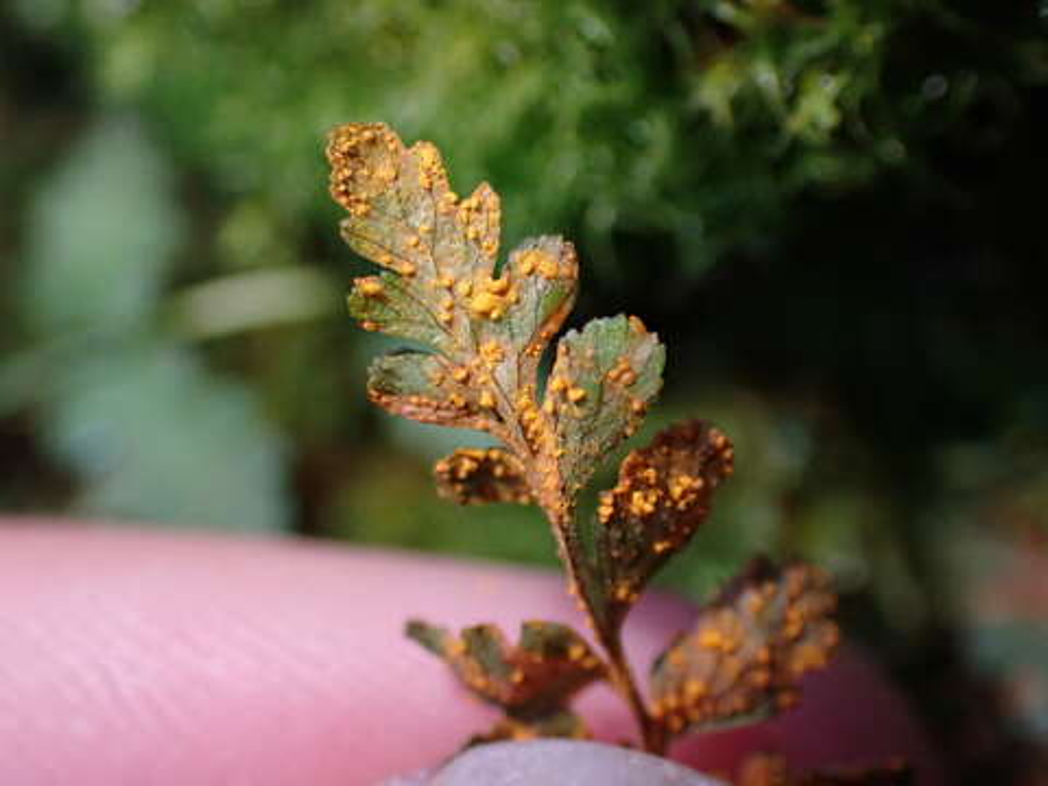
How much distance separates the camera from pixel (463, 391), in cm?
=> Estimated at 7.2 cm.
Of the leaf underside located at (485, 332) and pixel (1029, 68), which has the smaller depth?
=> The leaf underside located at (485, 332) is nearer.
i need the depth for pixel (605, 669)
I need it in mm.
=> About 78 mm from the camera.
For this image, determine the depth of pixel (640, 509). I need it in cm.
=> It's about 7.3 cm away.
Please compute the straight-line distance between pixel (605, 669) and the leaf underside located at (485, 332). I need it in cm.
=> About 1.8 cm, straight-line.
